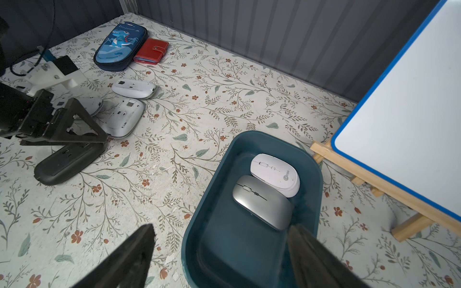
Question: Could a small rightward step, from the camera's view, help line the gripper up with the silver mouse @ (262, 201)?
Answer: yes

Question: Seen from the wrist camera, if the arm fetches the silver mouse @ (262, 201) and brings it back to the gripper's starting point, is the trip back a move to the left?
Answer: yes

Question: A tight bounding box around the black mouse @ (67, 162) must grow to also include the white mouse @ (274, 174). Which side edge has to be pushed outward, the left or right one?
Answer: right

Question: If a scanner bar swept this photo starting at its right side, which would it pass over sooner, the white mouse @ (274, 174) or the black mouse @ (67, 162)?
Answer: the white mouse

